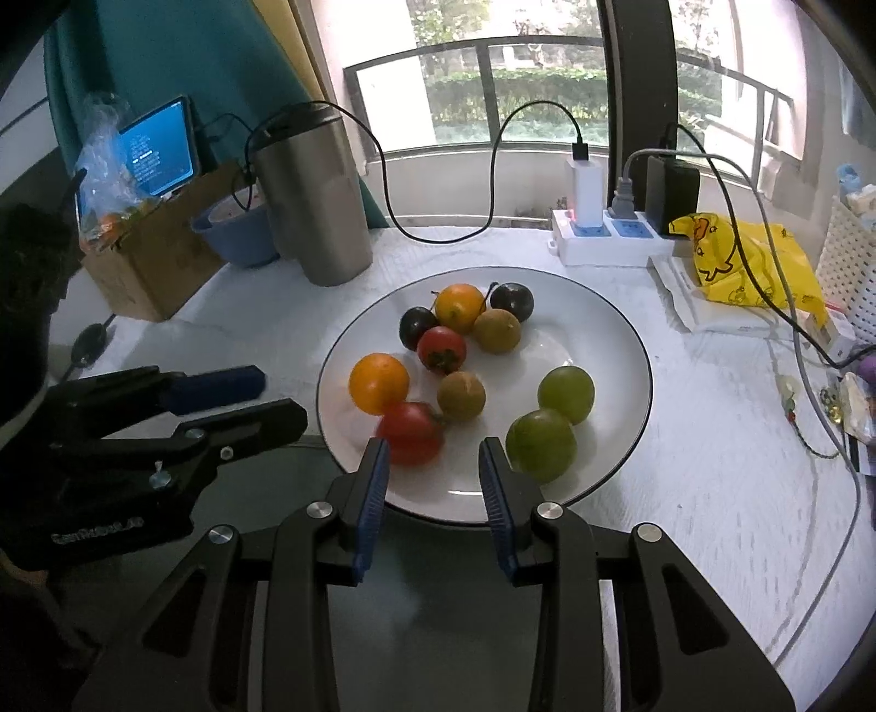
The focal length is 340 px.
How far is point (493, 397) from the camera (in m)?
0.18
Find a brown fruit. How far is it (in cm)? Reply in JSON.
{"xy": [461, 395], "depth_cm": 16.2}
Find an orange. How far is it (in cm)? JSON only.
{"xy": [378, 384], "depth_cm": 16.4}
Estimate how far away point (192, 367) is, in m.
0.26
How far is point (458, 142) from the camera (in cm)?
157.6
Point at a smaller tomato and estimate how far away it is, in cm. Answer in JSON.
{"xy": [442, 349], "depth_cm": 18.1}
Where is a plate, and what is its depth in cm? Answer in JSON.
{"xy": [575, 317], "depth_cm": 19.7}
